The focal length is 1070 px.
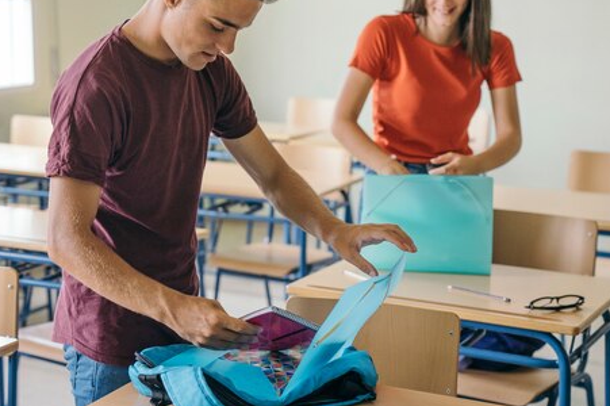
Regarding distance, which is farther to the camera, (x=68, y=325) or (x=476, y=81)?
(x=476, y=81)

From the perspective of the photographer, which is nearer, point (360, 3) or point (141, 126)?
point (141, 126)

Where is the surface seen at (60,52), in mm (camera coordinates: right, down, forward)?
(-1405, -866, 6078)

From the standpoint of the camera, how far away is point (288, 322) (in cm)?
188

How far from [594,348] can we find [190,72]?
3190 millimetres

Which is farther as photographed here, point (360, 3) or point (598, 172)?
point (360, 3)

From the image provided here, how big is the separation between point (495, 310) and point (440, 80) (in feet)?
2.63

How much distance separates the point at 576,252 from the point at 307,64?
12.5ft

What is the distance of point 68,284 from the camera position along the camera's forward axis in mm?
1791

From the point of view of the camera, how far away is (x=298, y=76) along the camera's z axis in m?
6.71

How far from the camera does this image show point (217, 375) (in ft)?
5.42

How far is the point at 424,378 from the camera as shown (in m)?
2.15

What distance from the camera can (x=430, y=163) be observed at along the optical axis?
3.07 meters

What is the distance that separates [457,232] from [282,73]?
4150 millimetres

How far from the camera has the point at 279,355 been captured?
184cm

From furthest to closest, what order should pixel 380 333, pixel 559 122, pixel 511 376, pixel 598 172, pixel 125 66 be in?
pixel 559 122
pixel 598 172
pixel 511 376
pixel 380 333
pixel 125 66

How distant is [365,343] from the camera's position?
2.24m

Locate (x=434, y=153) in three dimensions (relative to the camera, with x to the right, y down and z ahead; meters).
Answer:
(0.37, -0.14, 3.10)

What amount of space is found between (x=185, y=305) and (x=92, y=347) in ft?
1.04

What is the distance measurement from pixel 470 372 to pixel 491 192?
522 mm

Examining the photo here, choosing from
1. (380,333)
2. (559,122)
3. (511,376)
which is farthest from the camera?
(559,122)

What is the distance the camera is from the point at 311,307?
2.20m

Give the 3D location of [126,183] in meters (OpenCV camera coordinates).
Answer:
(-0.29, -0.03, 1.72)
